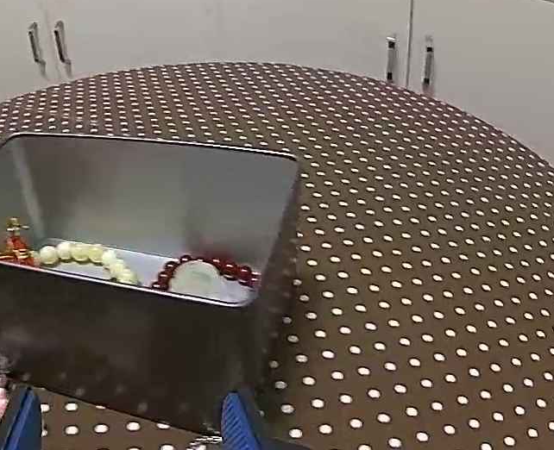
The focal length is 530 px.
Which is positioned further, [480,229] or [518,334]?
[480,229]

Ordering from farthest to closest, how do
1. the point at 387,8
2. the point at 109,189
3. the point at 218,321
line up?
the point at 387,8 → the point at 109,189 → the point at 218,321

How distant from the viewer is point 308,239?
0.281 meters

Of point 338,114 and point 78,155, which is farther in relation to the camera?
point 338,114

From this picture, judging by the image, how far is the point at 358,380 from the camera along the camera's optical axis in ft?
0.678

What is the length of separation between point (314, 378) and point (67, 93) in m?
0.366

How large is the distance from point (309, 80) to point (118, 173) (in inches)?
11.07

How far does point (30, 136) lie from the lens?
0.761 ft

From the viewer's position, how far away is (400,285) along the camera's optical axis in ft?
0.838

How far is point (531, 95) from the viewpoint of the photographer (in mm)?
913

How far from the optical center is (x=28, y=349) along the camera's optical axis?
0.177 metres

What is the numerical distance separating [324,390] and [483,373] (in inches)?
2.81

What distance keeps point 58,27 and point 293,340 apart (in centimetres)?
103.4

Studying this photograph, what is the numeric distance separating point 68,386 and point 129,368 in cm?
3.7

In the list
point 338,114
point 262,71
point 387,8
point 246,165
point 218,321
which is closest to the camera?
point 218,321

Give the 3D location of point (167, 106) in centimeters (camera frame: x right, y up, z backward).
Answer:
(-8.6, 9.7, -42.0)

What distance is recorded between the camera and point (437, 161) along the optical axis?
359 millimetres

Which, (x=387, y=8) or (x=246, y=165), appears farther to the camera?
(x=387, y=8)

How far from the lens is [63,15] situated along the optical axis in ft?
3.293

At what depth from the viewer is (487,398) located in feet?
0.658

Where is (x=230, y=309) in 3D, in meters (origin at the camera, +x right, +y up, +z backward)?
(-0.012, -0.023, -0.143)

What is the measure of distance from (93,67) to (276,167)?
3.227ft

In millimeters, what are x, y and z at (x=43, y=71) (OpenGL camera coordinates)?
(-508, 360, -1088)
